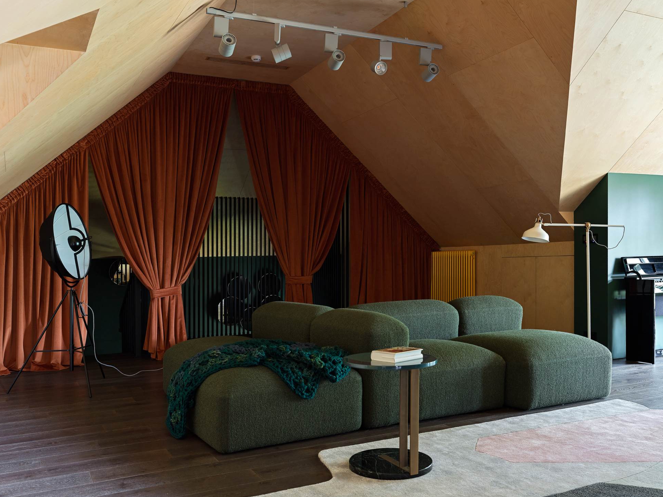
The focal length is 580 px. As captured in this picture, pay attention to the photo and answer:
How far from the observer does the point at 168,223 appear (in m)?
6.42

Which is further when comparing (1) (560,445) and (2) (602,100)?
(2) (602,100)

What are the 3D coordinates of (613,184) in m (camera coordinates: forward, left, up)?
(5.75, -2.80, 0.63)

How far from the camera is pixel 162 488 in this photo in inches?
103

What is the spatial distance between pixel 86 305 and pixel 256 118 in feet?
9.55

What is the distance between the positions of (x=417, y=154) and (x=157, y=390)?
3.78 metres

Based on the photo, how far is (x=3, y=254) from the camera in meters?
5.56

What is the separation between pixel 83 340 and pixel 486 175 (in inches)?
171

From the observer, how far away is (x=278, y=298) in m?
7.29

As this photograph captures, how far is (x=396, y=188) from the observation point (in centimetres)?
754

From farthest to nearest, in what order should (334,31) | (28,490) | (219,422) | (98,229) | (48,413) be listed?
(98,229) → (334,31) → (48,413) → (219,422) → (28,490)

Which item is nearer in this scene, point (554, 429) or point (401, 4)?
point (554, 429)

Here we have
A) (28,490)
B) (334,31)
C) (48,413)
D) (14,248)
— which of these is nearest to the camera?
(28,490)

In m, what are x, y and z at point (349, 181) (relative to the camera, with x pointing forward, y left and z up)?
(7.72, -0.24, 0.90)

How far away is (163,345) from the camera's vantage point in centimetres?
624

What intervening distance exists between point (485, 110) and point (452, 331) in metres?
2.17

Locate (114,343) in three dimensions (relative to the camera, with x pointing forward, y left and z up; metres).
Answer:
(6.68, 2.49, -1.10)

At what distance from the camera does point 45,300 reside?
573 cm

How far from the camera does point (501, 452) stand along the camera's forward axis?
301 centimetres

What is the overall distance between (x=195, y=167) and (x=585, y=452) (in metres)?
5.05

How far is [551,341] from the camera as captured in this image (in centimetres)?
414

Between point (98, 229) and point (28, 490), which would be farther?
point (98, 229)

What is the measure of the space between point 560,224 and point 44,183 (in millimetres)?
4918
